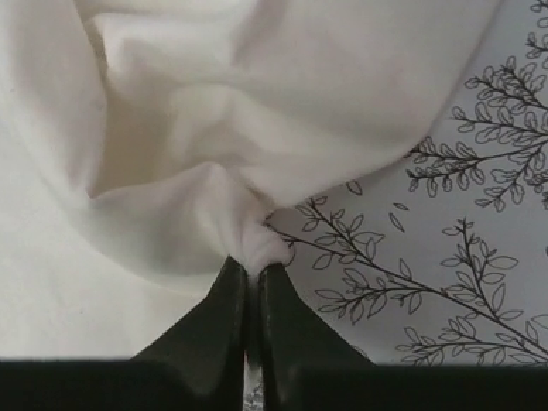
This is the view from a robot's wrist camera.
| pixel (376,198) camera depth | 14.3 centimeters. |
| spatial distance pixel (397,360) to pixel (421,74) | 7.9 centimeters. |
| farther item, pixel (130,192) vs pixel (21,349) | Pixel (21,349). |
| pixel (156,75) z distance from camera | 13.5 centimeters. |
